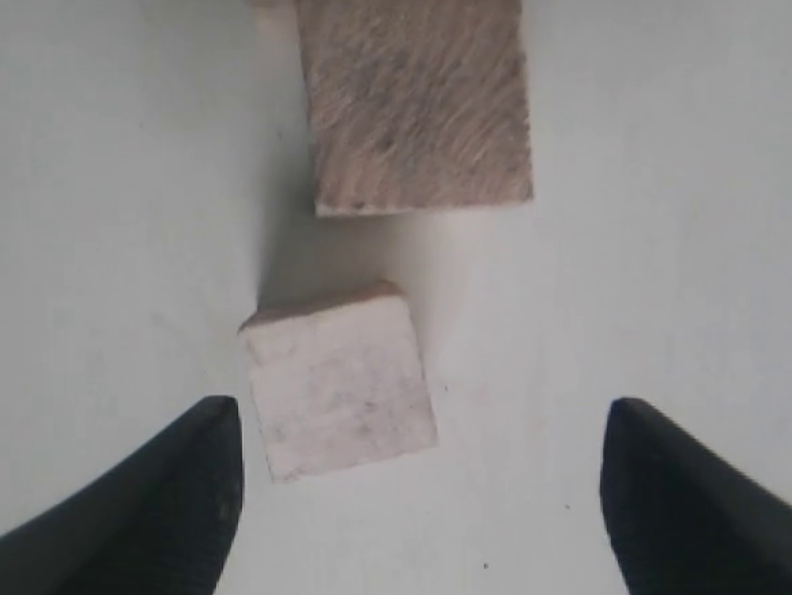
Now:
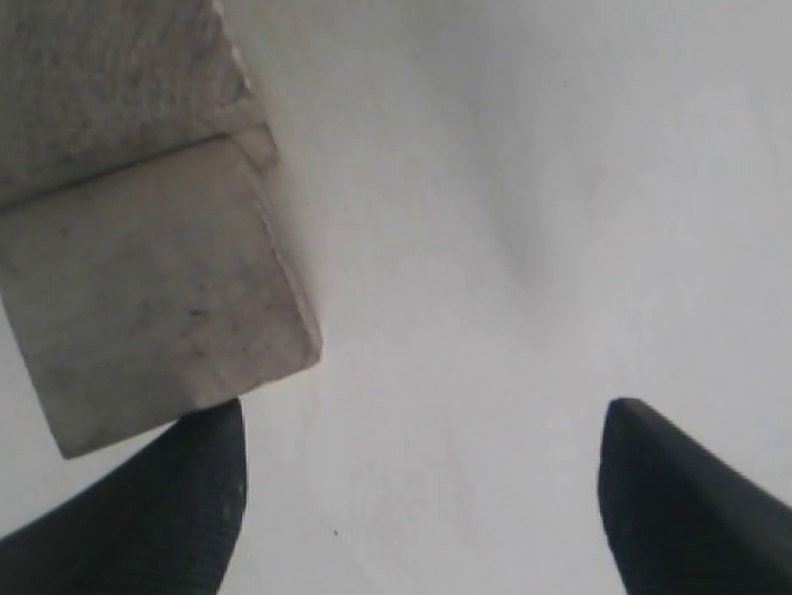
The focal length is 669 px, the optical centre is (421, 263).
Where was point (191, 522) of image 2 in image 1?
on the gripper
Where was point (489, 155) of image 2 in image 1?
[639, 162]
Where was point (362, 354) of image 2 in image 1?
[507, 268]
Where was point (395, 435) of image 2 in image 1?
[509, 330]
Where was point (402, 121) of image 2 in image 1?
[589, 118]
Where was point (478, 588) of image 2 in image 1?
[528, 451]
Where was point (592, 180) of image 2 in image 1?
[702, 204]
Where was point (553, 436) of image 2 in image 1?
[613, 369]
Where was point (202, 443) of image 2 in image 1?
on the gripper
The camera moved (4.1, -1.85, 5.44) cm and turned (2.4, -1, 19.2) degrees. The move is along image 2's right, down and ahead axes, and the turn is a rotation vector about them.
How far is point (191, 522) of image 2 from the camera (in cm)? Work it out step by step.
Same point in image 1: it moves with the camera, so can't triangulate
Depth ~ 9.4 cm
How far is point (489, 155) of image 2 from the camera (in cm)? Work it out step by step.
Same point in image 1: (639, 162)
Lens distortion: small
Without the rotation = (639, 162) rotated by (-2.4, 1, -19.2) degrees = (609, 122)
Parallax in x = 609 - 489 = 120 px
Pixels from centre = 609 - 421 = 188 px
Depth = (focal length * move right - pixels from centre * move ahead) / parallax = (669 * 4.1 - 188 * 5.44) / 120 = (2742.9 - 1022.72) / 120 = 1720.18 / 120 = 14.3 cm
